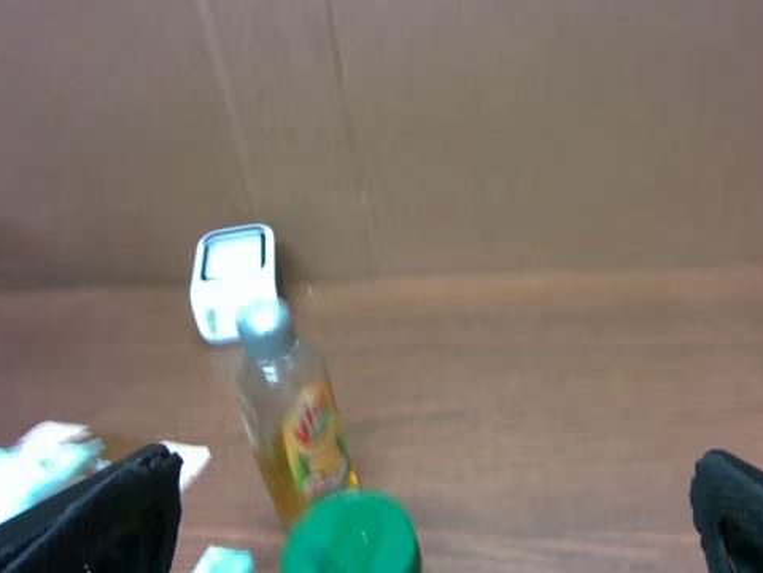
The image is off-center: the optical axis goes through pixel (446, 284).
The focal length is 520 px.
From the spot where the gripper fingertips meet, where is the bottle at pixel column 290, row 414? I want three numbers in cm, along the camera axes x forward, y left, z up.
(20.9, 9.2, -4.2)
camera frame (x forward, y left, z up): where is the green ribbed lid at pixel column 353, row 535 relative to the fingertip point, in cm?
(15.8, 4.6, -8.9)
